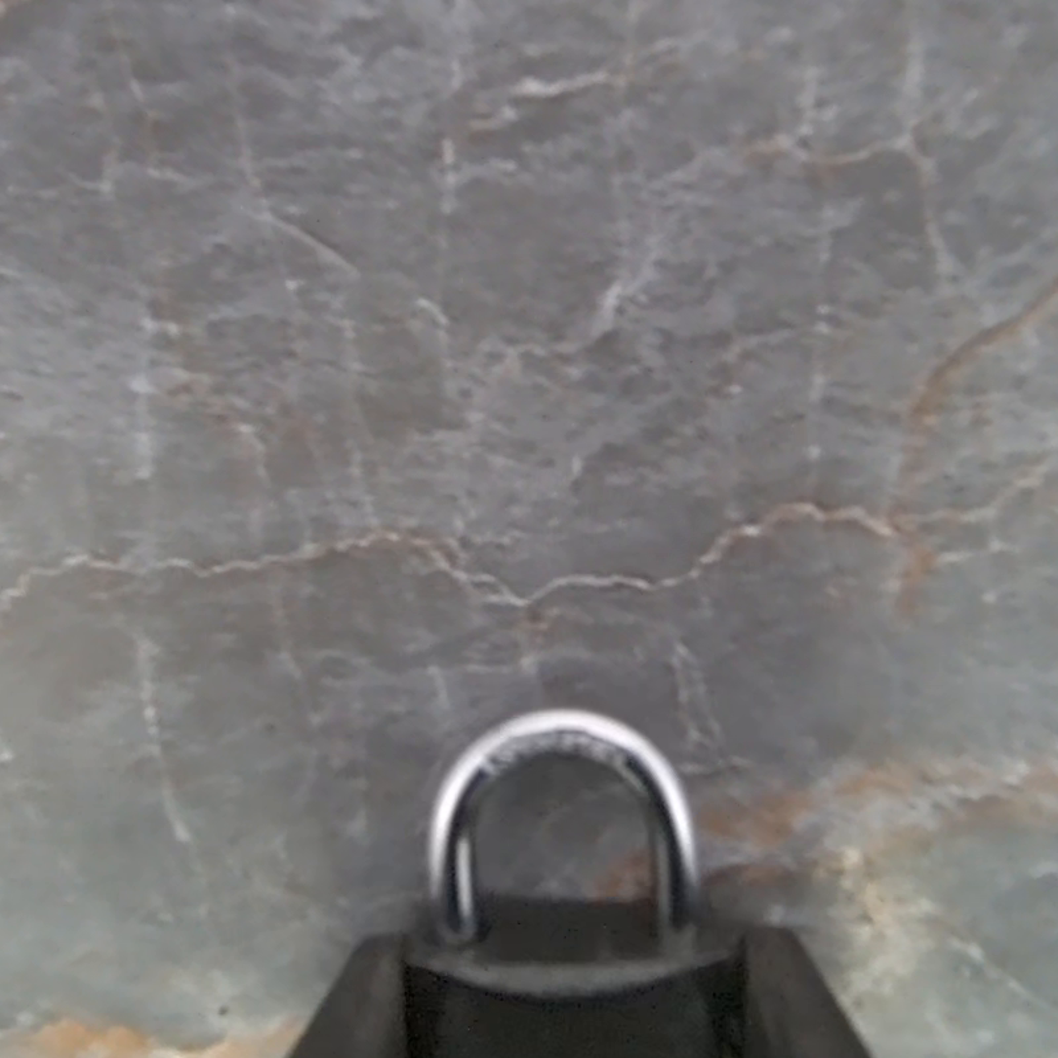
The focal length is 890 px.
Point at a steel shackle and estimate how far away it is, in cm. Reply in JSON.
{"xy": [582, 734], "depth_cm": 9.3}
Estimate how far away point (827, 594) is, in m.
0.090
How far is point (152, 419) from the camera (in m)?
0.090
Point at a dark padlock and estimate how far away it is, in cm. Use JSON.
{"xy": [573, 1004], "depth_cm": 8.1}
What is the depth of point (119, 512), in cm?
9.2
